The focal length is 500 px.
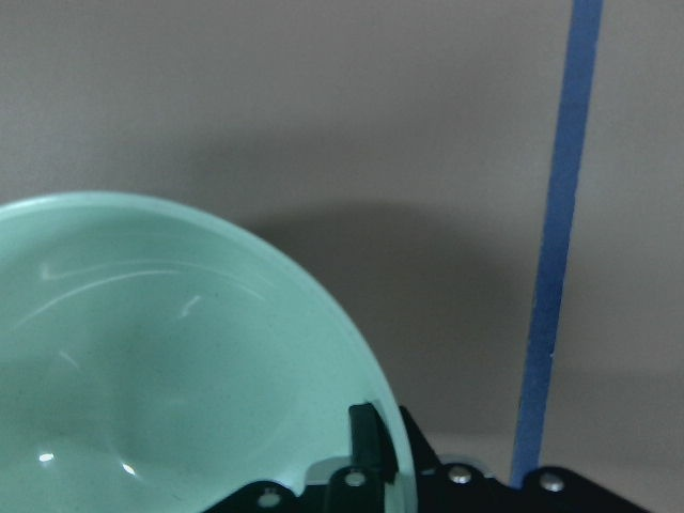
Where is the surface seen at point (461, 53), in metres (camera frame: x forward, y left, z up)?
(0.164, -0.039, 0.068)

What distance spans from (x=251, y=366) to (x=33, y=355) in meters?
0.072

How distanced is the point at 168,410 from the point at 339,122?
118 millimetres

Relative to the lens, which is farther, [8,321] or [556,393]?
[556,393]

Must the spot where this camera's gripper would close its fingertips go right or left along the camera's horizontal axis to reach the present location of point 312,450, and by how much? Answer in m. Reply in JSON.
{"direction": "left", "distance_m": 0.024}

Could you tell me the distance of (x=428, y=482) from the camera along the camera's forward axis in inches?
4.38

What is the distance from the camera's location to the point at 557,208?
17.0cm

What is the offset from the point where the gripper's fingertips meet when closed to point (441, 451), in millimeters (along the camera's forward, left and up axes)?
(25, -24, -15)

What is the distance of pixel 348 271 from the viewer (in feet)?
0.579

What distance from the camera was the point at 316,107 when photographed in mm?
169

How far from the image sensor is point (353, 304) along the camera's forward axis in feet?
0.585

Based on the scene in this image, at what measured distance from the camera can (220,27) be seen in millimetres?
167

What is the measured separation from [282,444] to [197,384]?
0.121 feet

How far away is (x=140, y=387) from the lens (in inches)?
6.90

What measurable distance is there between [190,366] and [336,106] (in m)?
0.103

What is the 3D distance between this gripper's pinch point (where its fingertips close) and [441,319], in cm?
4.5

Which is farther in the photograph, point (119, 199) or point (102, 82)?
point (102, 82)

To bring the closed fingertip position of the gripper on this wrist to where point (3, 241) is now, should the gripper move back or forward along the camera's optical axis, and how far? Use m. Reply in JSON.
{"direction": "back", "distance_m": 0.021}

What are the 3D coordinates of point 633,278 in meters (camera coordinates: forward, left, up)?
(0.171, -0.100, -0.007)

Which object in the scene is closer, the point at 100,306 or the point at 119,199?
the point at 119,199

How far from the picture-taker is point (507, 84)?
0.166m

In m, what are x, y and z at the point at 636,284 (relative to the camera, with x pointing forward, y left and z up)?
(0.172, -0.101, -0.009)

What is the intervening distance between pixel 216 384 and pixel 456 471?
93mm

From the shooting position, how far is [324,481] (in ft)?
0.378
